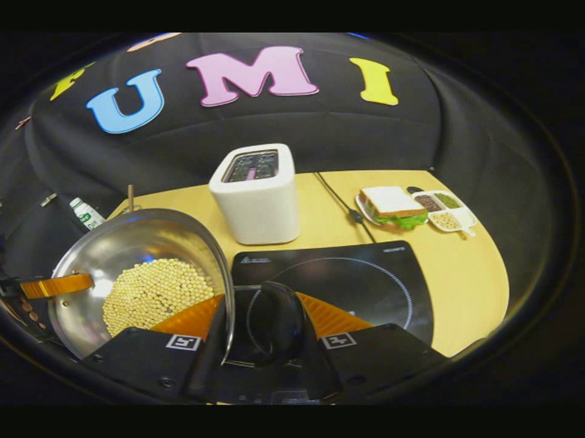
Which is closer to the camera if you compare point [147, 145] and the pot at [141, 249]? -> The pot at [141, 249] is in front.
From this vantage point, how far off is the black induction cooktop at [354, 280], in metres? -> It's roughly 0.209 metres from the lens.
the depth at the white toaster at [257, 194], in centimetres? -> Approximately 22.9 centimetres.
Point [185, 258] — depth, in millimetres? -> I'd say 184 millimetres.
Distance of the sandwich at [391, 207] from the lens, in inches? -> I'd say 11.8 inches.
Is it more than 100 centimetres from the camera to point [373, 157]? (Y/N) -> N
